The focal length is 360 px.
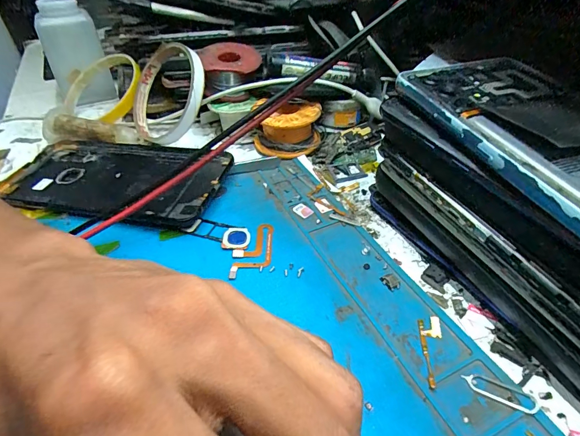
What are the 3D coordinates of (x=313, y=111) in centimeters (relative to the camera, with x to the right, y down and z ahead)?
(1.8, -8.0, 27.5)

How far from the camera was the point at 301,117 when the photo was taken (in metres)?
0.272

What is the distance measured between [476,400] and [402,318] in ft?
0.138

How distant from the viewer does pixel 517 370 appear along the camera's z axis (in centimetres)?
15.0

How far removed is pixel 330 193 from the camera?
0.806 ft

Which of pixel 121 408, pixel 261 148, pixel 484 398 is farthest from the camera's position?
pixel 261 148

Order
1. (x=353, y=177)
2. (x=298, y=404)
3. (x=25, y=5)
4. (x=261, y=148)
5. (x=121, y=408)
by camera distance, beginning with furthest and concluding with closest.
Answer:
(x=25, y=5) → (x=261, y=148) → (x=353, y=177) → (x=298, y=404) → (x=121, y=408)

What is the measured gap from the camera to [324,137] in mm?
298

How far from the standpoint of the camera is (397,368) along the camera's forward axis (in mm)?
153

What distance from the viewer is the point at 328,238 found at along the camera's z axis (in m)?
0.215

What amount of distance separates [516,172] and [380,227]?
0.321 feet

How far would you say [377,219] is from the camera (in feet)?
0.749

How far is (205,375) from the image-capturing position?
76 millimetres

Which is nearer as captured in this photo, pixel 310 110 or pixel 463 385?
pixel 463 385

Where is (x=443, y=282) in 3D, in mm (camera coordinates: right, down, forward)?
(78, 33, 186)

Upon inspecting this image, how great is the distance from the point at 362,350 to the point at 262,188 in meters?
0.134

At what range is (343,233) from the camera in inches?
8.55

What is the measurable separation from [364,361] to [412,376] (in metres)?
0.020

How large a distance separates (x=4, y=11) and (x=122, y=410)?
1.545 m

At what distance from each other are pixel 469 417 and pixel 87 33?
45.9 cm

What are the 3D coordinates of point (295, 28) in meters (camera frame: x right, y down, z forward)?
(0.005, -0.172, 0.332)

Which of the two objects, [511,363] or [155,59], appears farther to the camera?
[155,59]

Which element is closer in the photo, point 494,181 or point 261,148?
point 494,181
